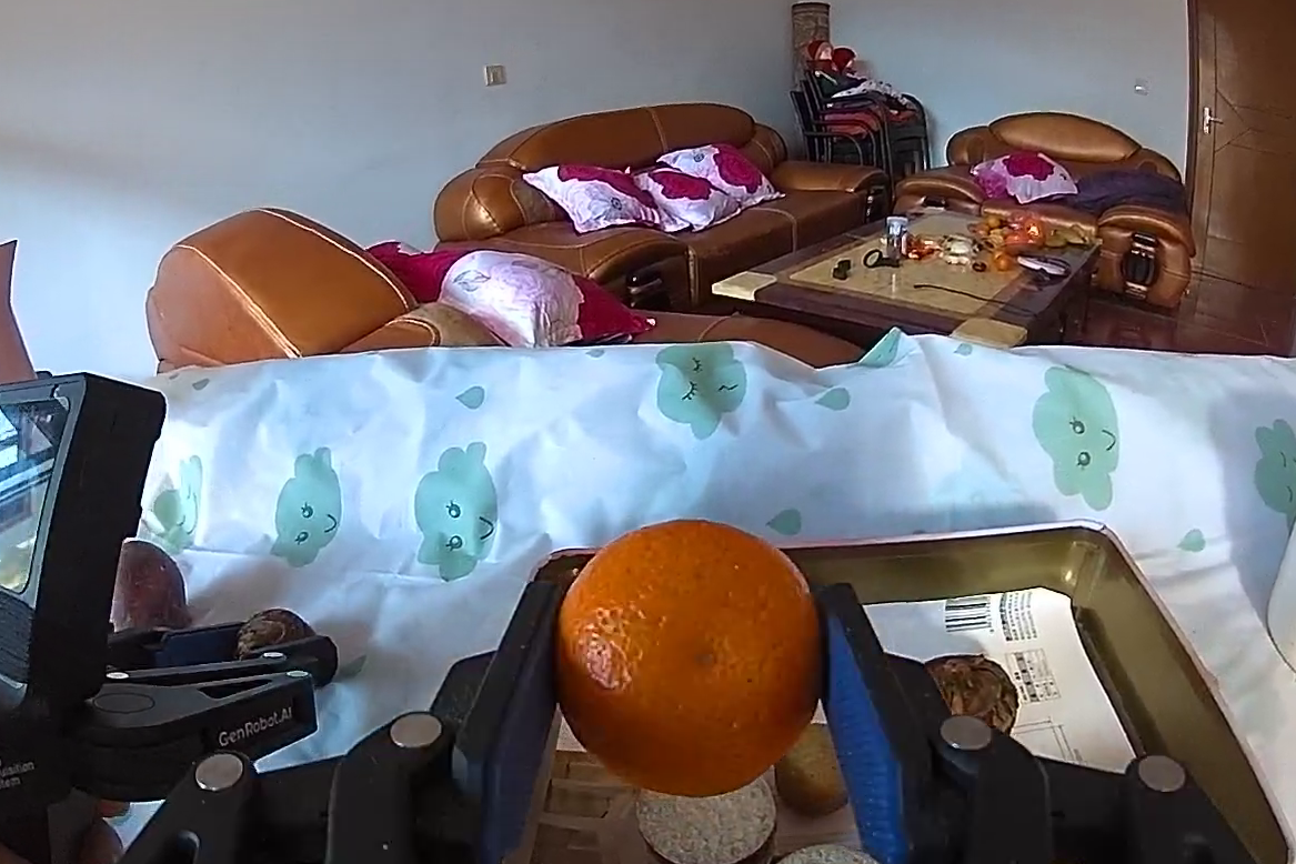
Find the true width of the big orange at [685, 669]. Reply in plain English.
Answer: The width across the big orange at [685, 669] works out to 1.6 inches.
